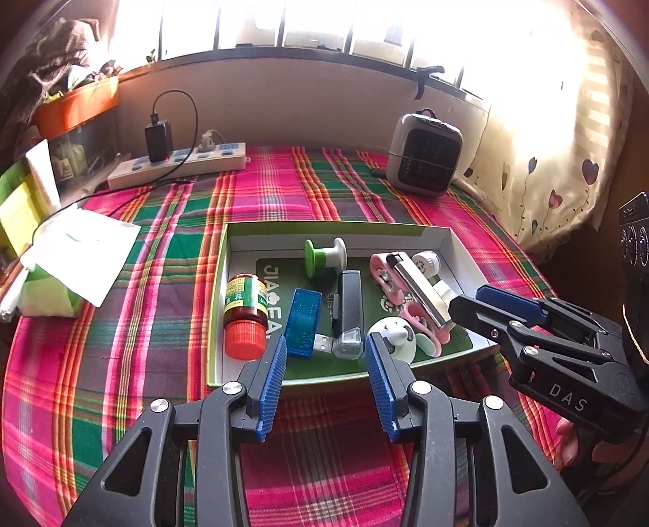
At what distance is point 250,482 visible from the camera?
0.354 ft

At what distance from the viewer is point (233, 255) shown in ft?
0.750

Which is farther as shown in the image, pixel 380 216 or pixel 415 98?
pixel 415 98

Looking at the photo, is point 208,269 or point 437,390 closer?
point 437,390

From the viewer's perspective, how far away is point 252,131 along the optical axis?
1.511 ft

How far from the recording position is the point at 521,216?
445mm

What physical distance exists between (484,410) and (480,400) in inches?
5.62

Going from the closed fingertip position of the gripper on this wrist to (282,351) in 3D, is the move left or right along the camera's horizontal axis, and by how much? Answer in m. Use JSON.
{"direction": "left", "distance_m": 0.018}

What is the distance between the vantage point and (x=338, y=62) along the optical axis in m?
0.376

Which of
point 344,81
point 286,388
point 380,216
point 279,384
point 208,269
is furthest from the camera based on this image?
point 344,81

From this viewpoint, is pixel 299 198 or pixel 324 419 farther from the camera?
pixel 299 198

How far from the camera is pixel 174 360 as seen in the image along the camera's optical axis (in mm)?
152

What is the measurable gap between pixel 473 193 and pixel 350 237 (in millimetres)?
388

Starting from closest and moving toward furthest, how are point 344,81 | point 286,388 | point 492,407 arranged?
point 492,407
point 286,388
point 344,81

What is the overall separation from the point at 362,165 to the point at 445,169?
0.531 feet

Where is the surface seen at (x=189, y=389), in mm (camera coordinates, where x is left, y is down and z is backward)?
(92, 79, -141)

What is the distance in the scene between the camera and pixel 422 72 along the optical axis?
388 mm

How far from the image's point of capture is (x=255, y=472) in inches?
4.45

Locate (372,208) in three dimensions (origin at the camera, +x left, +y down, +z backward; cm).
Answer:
(-6.7, -9.1, -32.8)

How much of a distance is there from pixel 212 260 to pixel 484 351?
25.4 centimetres

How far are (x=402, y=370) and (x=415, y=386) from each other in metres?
0.012

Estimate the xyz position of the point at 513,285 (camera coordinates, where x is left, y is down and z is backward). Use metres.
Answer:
(-0.259, 0.014, -0.268)

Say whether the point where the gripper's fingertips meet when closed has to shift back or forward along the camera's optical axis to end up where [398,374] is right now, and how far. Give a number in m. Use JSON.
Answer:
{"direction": "back", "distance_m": 0.046}

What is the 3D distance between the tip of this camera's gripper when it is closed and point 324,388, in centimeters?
3.3

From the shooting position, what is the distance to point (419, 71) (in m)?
0.387

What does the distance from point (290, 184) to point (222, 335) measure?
254 mm

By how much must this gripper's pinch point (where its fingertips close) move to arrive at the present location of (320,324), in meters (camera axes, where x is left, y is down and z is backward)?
(0.002, 0.004, -0.063)
